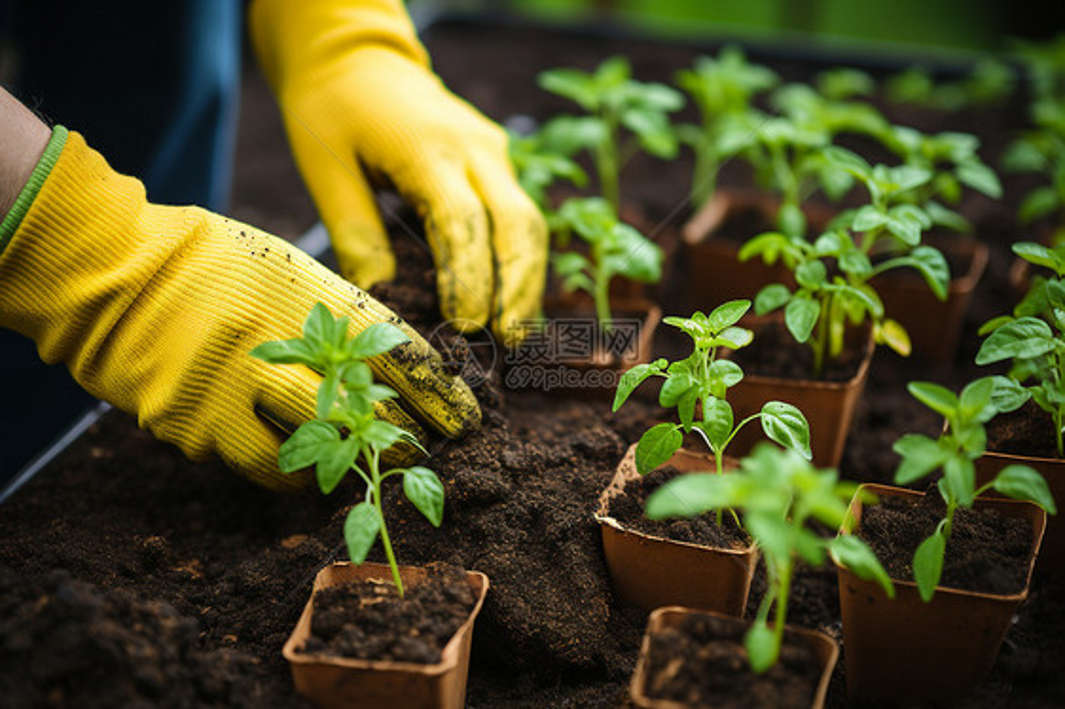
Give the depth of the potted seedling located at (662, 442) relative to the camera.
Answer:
19.0 in
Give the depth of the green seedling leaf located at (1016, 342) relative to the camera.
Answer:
18.9 in
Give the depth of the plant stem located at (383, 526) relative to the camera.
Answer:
17.6 in
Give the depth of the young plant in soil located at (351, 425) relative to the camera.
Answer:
17.6 in
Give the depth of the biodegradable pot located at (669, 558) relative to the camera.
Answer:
19.0 in
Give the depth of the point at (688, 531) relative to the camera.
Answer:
19.1 in
